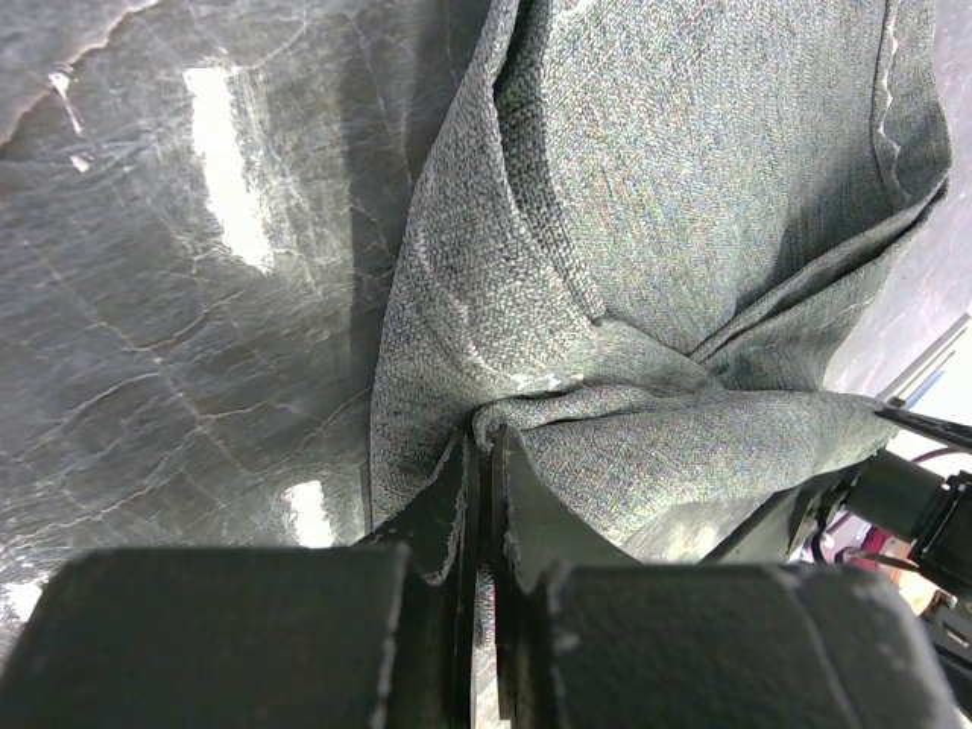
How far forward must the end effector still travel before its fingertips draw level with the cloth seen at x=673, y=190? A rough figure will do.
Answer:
The axial distance from the jaws to the cloth seen at x=673, y=190 is 0.06m.
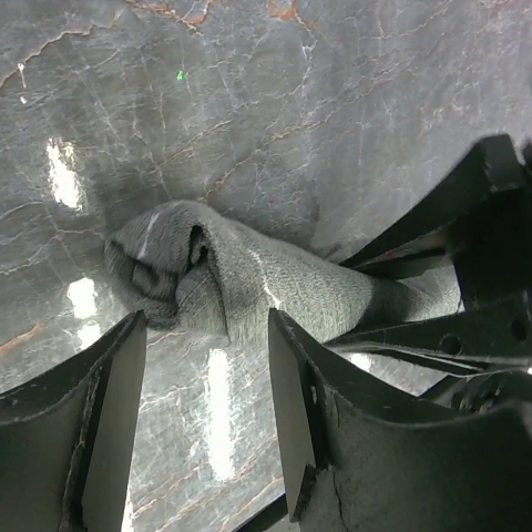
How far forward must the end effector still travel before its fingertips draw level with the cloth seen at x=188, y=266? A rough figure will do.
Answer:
The axial distance from the jaws to the cloth seen at x=188, y=266 is 0.02m.
